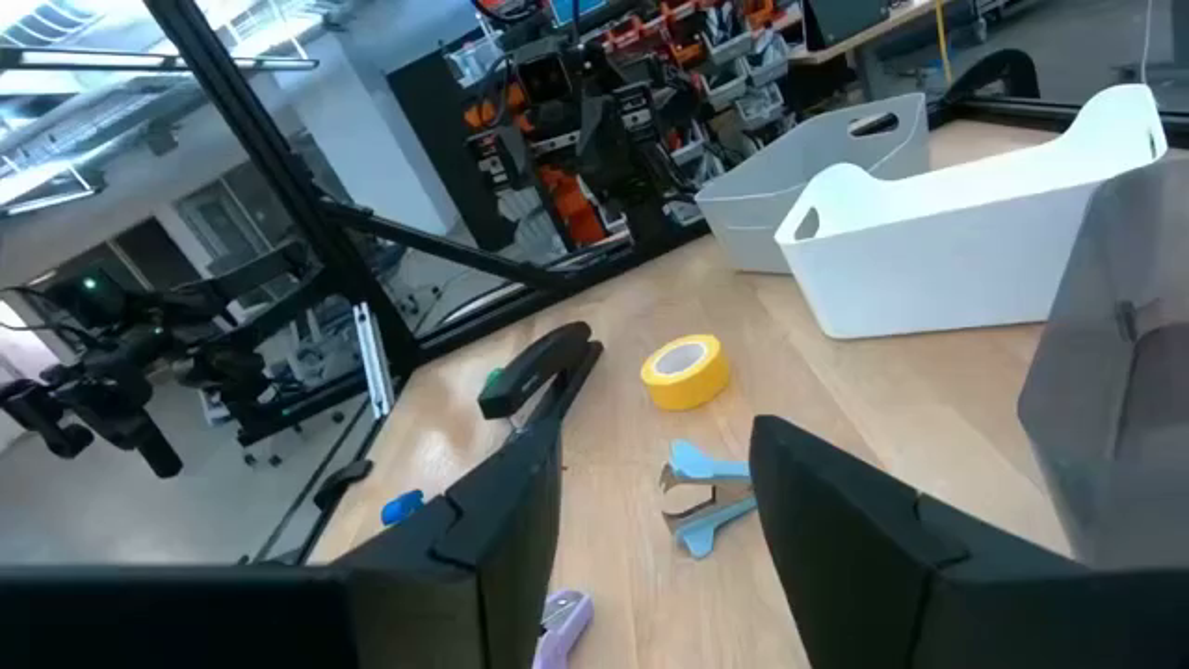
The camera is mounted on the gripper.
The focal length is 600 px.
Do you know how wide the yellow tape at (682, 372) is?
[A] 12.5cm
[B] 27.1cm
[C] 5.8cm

C

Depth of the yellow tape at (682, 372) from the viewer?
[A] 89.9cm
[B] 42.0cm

B

